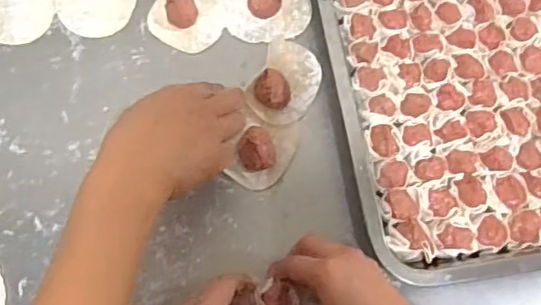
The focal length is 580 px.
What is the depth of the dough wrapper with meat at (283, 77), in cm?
54.9
